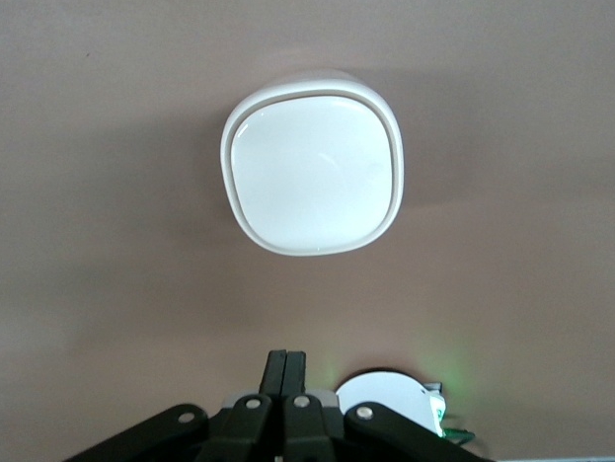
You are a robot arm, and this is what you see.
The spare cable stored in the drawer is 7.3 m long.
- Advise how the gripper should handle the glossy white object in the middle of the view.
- Grip its rim gently.
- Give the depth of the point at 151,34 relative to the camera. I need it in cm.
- By my estimate, the point at 151,34 is 36.1 centimeters from the camera.
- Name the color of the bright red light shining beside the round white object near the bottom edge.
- The light there is green, not red.
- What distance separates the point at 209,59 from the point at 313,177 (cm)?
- The vector from the point at 209,59 to the point at 313,177 has a length of 18.7 centimeters.
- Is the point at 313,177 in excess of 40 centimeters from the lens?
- no
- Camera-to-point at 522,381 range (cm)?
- The depth of the point at 522,381 is 54.9 centimeters.
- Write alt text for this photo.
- A glossy white rounded-square object sits on a plain beige-gray surface above a black gripper, with a white device glowing green nearby.
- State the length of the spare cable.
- 7.3 m
